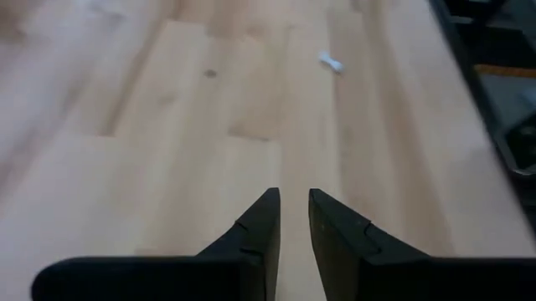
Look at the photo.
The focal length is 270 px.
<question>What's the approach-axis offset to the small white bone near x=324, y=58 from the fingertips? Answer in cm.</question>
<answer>Around 19.8 centimetres to go.</answer>
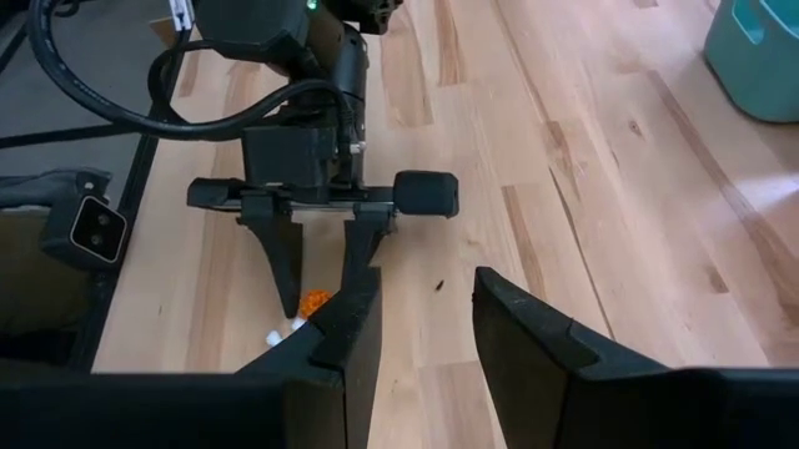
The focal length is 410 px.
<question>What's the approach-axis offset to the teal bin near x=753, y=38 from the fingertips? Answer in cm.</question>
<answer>Around 25.8 centimetres to go.</answer>
